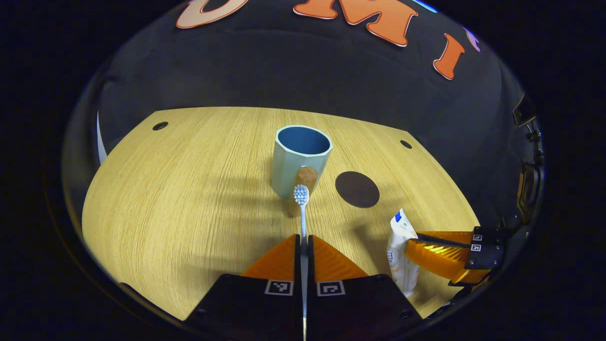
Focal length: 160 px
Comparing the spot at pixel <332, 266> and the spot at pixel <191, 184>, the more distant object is the spot at pixel <191, 184>.
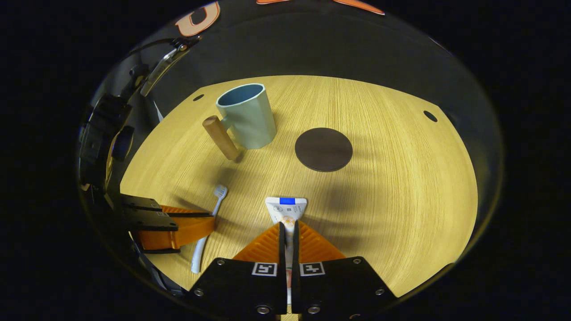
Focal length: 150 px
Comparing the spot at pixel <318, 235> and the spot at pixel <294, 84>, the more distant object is the spot at pixel <294, 84>.
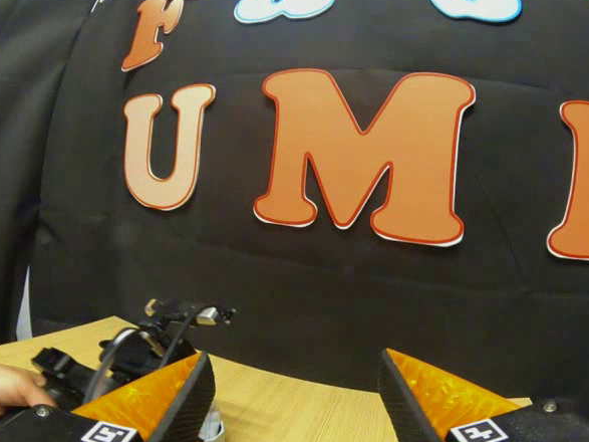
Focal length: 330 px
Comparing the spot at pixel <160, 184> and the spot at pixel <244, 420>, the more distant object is the spot at pixel <160, 184>.
